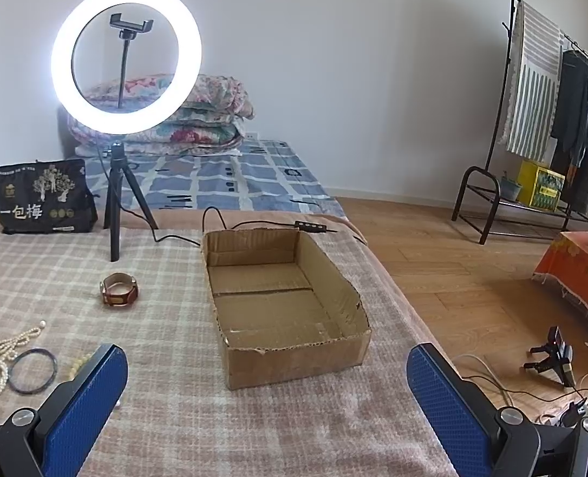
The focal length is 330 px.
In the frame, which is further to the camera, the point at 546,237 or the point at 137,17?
the point at 546,237

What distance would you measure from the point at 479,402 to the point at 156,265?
1.717 ft

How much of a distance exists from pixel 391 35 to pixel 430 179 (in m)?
0.943

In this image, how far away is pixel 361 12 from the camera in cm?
149.7

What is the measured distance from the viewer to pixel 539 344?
0.937 metres

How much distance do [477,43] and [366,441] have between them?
2.285 metres

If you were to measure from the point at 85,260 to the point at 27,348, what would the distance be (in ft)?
0.715

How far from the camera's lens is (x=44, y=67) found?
82.1 cm

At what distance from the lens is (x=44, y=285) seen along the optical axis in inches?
16.05

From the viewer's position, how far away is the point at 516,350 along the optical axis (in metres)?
0.905

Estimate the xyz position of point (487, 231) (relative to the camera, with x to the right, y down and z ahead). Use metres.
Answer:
(1.088, -0.046, 1.650)

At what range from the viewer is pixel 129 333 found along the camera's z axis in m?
0.367

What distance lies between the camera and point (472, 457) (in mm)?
61

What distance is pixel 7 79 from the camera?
62.2 centimetres

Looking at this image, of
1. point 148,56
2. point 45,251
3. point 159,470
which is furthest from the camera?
point 148,56

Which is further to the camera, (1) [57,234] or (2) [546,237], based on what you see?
(2) [546,237]

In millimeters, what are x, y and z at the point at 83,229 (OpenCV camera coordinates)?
(-417, -22, 569)

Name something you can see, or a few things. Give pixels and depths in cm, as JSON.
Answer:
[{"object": "fuzzy woven plaid blanket", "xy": [220, 458], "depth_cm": 24.8}]
